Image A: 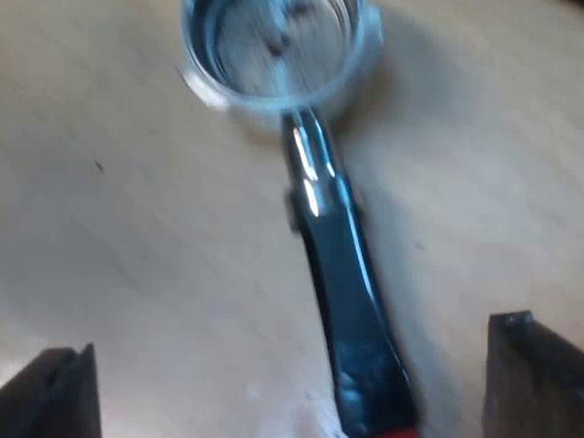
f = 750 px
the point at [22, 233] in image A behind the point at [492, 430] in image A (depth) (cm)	16.1
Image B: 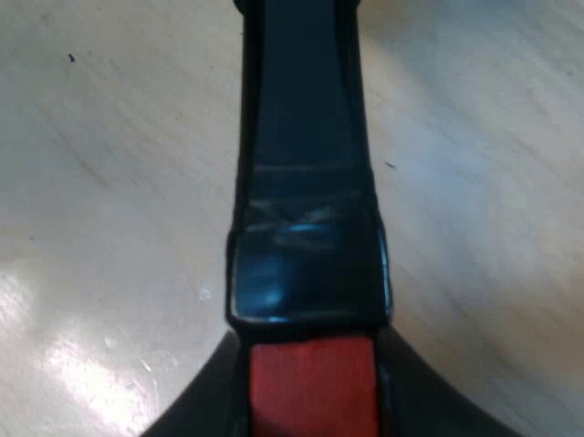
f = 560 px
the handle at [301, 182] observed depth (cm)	9.3
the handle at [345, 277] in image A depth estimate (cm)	22.8
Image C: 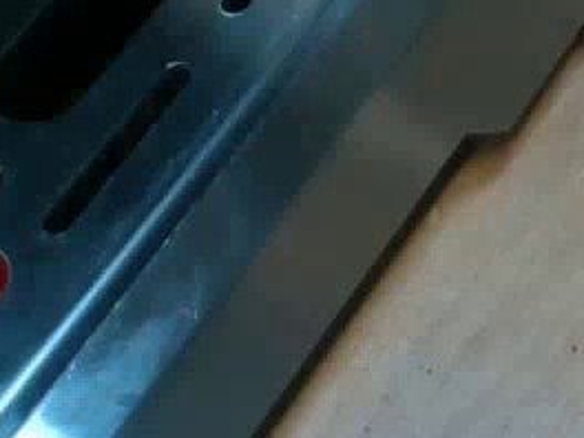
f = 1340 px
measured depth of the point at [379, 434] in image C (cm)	22.1
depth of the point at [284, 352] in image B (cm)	9.0
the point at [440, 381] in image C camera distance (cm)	22.3
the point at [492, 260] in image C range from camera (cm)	23.3
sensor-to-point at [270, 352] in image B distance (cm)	8.9
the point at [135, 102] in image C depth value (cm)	19.5
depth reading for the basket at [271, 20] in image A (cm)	24.5
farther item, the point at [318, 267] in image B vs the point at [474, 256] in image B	point at [474, 256] in image B
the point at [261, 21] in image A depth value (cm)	24.5
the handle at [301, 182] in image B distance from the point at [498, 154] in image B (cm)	13.2
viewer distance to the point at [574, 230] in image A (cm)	25.2
